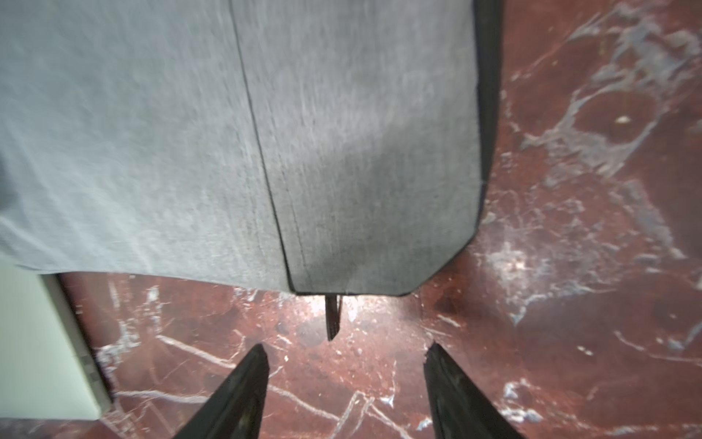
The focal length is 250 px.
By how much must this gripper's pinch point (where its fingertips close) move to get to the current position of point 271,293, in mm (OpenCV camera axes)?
(-44, -9, 48)

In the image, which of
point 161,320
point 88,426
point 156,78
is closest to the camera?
point 156,78

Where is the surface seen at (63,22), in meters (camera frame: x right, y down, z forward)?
(-0.117, -0.075, 0.102)

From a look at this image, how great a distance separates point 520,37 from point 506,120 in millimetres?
26

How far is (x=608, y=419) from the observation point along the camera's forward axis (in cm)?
10.2

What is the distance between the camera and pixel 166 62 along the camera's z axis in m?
0.097

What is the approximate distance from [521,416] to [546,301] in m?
0.054

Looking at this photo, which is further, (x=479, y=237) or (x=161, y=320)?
(x=161, y=320)

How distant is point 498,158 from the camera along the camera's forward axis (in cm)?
9.6

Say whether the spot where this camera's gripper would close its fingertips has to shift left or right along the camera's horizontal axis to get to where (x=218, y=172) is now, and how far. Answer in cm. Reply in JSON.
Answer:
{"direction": "left", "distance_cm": 5.5}

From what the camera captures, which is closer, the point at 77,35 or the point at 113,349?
the point at 77,35

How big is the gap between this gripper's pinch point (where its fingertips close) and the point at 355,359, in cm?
4.5

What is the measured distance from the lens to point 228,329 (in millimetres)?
160

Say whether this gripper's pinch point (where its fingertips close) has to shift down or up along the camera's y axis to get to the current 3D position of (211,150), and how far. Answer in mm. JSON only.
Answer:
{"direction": "up", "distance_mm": 76}

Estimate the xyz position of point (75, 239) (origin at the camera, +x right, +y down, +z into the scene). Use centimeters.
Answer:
(-16.3, 1.3, 14.9)

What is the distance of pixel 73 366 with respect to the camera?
0.211 metres

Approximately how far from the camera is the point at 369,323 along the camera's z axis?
12.7 centimetres

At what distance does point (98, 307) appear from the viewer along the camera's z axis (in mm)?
203

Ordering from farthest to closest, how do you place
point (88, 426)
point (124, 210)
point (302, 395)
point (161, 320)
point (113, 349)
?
point (88, 426) → point (113, 349) → point (161, 320) → point (302, 395) → point (124, 210)

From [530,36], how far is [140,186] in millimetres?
171

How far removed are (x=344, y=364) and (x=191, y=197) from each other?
0.113 metres

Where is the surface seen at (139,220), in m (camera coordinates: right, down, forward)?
(-0.105, 0.002, 0.126)

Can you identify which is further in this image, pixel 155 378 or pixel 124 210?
pixel 155 378

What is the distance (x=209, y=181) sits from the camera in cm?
10.8

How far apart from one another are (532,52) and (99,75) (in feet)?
0.562

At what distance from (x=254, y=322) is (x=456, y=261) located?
0.398 feet

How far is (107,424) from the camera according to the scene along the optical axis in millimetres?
237
